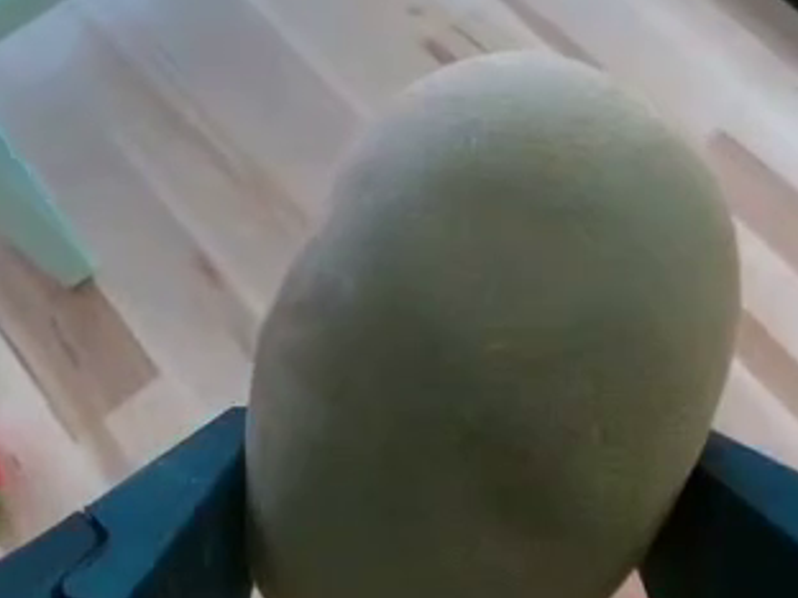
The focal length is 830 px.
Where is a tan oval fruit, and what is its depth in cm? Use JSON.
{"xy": [500, 366], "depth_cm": 7.6}
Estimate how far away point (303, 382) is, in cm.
8.2
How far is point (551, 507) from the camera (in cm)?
7.8
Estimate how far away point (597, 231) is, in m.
0.07
